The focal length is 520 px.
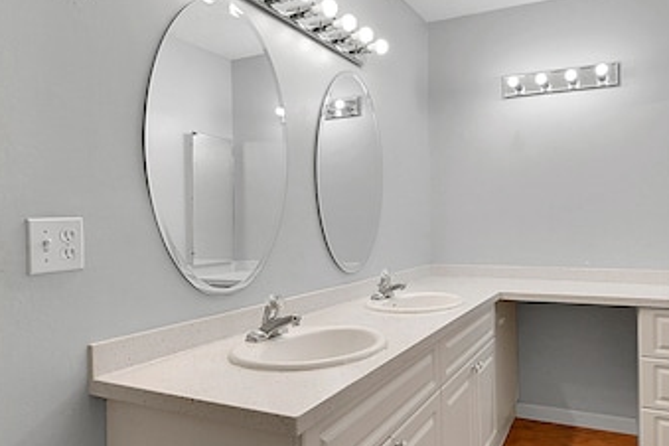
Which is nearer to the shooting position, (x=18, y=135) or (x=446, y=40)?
(x=18, y=135)

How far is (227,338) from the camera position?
164 cm

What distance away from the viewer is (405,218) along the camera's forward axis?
2.90m

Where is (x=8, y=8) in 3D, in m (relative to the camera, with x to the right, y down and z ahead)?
(-0.65, -0.44, 1.13)

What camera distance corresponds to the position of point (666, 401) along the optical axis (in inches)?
84.7

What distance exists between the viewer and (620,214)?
106 inches

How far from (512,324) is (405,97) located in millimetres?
1415

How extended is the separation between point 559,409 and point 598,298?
3.09 feet

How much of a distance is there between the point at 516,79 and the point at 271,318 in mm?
2141

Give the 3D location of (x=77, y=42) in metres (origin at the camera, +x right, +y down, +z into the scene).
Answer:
(-0.58, -0.41, 1.25)

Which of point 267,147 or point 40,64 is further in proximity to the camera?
point 267,147

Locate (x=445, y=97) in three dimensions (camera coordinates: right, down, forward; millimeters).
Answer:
(712, -787, 3217)

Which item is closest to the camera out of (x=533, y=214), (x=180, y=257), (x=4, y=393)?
(x=4, y=393)

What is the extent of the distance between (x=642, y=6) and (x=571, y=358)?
1.97 meters

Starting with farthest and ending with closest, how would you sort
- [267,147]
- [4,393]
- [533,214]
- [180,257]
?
[533,214], [267,147], [180,257], [4,393]

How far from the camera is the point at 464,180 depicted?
315cm

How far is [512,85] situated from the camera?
2955 mm

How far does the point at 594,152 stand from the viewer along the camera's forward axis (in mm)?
2758

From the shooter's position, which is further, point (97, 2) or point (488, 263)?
point (488, 263)

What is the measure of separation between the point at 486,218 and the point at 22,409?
2528 mm

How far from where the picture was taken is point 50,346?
1186 millimetres

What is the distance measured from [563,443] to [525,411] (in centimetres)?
35

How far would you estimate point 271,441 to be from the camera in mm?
1054
